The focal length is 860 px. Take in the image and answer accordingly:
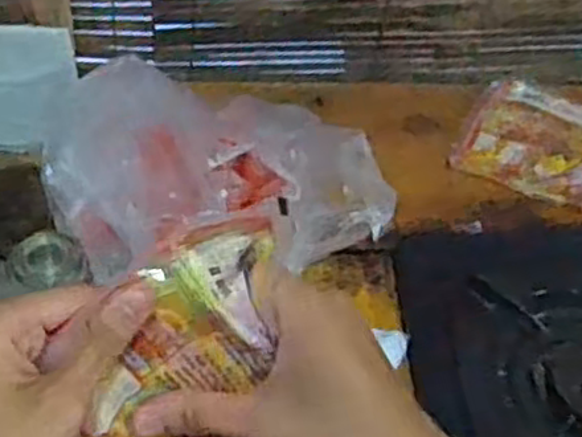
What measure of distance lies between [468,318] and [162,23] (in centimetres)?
43.5

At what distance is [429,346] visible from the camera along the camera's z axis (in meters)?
0.68

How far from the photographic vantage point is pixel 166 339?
368mm

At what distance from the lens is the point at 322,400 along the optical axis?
358 millimetres

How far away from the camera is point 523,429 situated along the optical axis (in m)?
0.66

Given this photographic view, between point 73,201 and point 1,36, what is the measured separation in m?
0.17

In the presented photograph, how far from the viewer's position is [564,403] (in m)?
0.67

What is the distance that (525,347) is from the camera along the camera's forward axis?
2.289 ft

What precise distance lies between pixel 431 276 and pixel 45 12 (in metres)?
0.42

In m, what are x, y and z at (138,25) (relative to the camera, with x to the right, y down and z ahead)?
(-0.156, -0.196, 0.881)

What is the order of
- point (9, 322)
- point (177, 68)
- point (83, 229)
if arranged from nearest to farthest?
point (9, 322) → point (83, 229) → point (177, 68)

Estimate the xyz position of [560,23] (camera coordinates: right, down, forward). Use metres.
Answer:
(0.283, -0.205, 0.932)

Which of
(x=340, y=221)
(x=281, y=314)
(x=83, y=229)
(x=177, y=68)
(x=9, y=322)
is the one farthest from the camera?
(x=177, y=68)

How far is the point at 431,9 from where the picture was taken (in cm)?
89.3

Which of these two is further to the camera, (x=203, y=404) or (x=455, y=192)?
(x=455, y=192)

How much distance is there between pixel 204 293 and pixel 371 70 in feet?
2.02

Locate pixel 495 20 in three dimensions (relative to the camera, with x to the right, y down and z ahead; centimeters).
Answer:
(21.2, -20.6, 91.8)

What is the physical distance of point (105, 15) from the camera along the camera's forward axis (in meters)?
0.86

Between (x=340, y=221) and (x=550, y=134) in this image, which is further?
(x=550, y=134)

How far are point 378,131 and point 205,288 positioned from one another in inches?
21.68

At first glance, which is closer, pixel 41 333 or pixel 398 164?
pixel 41 333

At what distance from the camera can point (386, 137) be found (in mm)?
873

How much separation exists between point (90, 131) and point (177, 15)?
0.23 metres
